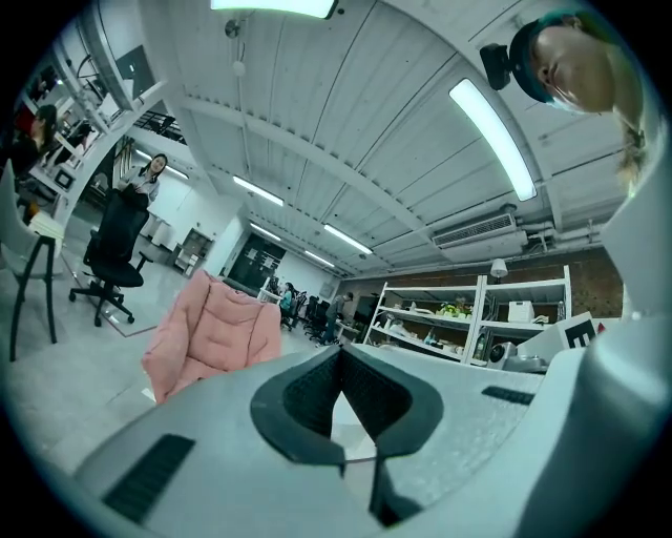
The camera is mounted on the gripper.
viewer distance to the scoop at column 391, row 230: scoop not visible
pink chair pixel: column 210, row 334
